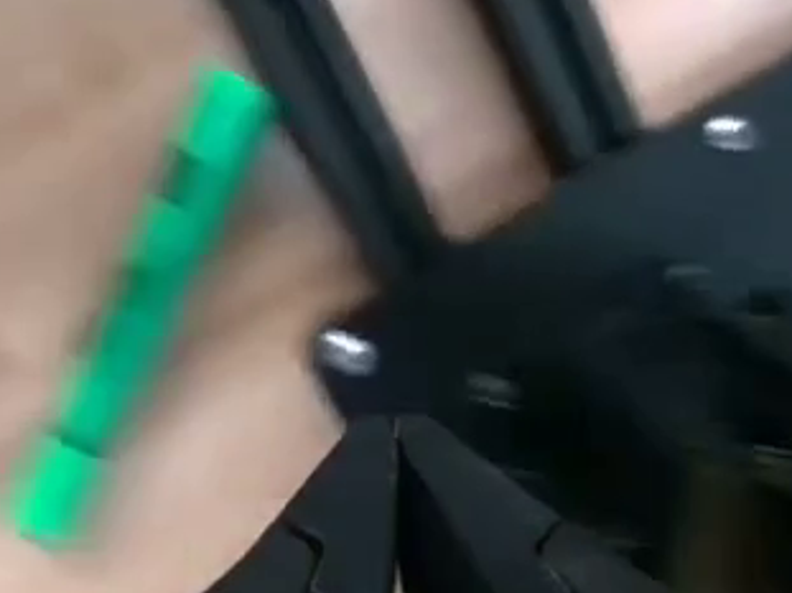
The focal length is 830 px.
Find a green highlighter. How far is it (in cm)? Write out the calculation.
Position in the image: (217, 143)
Edges: (34, 537), (245, 80)
Span in the image = √((245 − 34)² + (537 − 80)²) = 503 px
Actual span ≈ 12.3 cm
Distance = focal length × actual span / span in the image = 830 × 12.3 / 503 = 20.3 cm
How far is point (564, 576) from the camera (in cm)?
6.4
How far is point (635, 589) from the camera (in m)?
0.06
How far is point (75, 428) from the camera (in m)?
0.20
